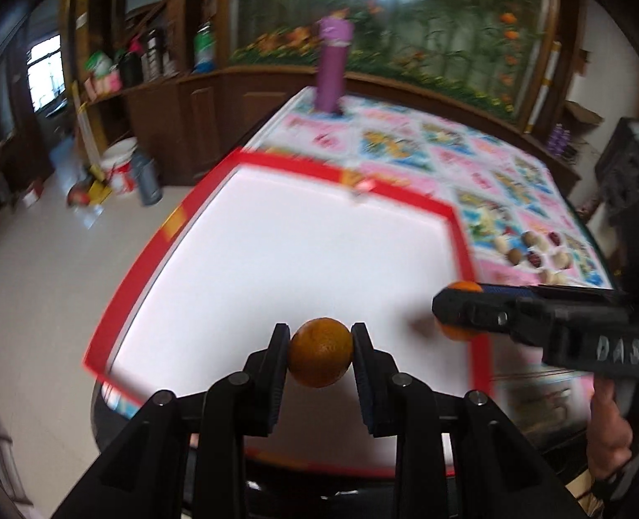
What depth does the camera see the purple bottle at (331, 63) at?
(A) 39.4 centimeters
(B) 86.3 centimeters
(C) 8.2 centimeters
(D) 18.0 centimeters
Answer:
A
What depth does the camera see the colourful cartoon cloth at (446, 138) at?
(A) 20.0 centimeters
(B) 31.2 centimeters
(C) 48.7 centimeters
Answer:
C
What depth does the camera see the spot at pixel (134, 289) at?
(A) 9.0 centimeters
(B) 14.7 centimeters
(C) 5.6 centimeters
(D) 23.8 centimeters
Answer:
B
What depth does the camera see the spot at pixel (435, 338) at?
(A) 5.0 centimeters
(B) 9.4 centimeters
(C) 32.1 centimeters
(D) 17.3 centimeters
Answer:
D
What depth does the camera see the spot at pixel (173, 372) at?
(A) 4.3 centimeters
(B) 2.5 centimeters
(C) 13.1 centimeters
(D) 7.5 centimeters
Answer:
C
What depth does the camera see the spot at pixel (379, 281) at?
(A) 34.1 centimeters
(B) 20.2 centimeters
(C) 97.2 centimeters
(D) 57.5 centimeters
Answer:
B
